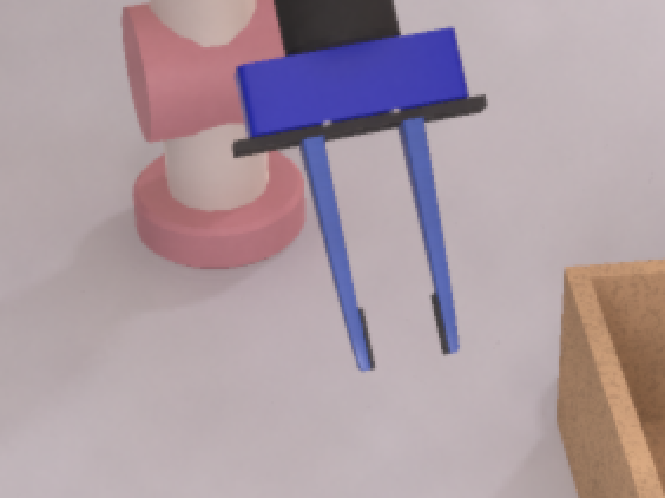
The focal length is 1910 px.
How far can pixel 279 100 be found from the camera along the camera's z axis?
91.8cm

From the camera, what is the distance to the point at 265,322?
1.305 metres

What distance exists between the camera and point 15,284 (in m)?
1.349

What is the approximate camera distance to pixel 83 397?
1245 millimetres

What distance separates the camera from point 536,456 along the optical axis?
46.68 inches

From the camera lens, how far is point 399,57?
0.927 metres

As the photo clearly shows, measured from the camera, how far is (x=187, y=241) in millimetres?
1342

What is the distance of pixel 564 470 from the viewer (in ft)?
3.853

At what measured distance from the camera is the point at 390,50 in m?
0.927
